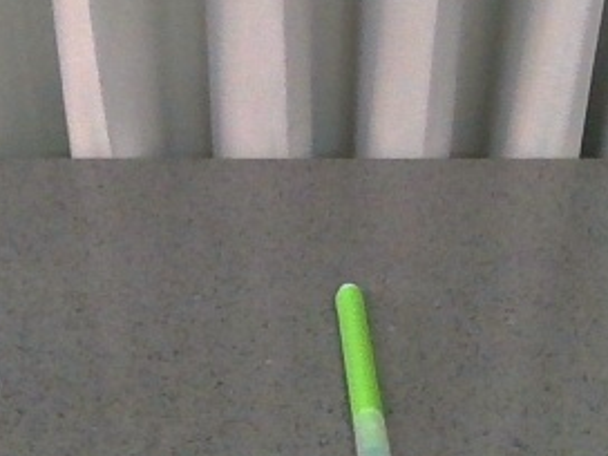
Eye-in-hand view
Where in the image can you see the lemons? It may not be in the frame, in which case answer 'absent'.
absent
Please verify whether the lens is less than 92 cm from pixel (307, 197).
Yes
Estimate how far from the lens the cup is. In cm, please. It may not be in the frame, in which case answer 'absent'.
absent
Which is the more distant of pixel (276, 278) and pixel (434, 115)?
My answer is pixel (434, 115).
